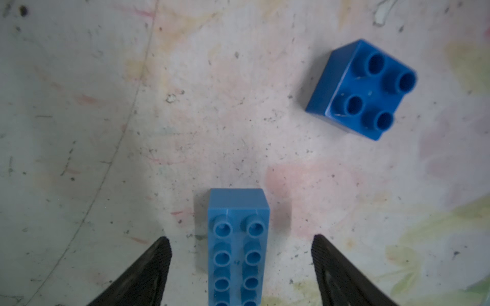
**Question:** Point the gripper at the dark blue square brick located at [363, 89]: going by the camera picture, up or down?
**Answer:** up

**Question:** Forward gap along the gripper's axis between gripper tips and the dark blue square brick located at [363, 89] in millimetres? Number only.
**Answer:** 16

**Question:** What depth would a depth sensor at the camera report for the light blue oblong brick located at [238, 251] in millimetres? Number only.
**Answer:** 91

**Question:** In the photo, does the dark blue square brick located at [363, 89] appear to the left of the hand? True or false?
**Answer:** false

